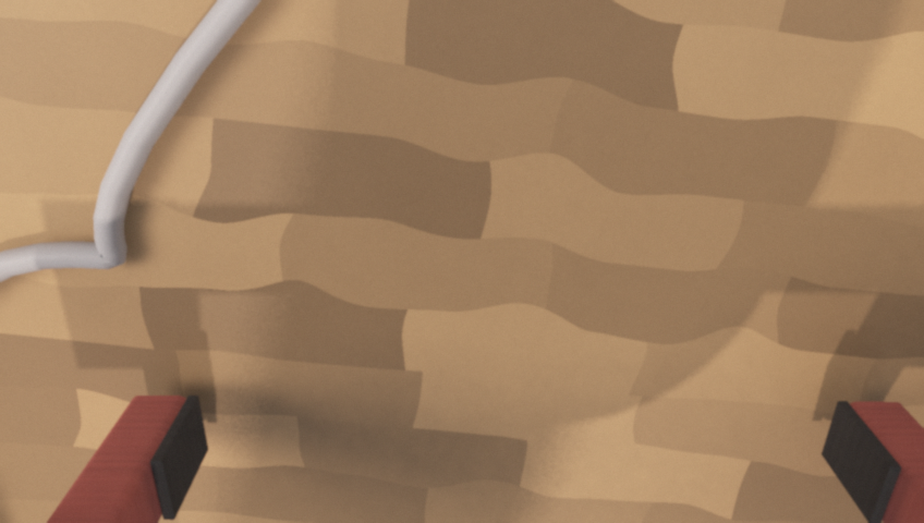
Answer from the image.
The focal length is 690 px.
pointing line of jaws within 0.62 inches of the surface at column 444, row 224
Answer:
No
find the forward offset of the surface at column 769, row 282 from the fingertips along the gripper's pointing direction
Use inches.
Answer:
0.2 inches from the fingertips.
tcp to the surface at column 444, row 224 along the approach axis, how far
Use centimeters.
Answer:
Roughly 0.6 centimeters.
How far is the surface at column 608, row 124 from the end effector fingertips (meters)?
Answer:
That's about 0.048 meters.
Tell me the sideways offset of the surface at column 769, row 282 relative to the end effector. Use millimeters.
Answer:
Looks like 38 millimeters right.
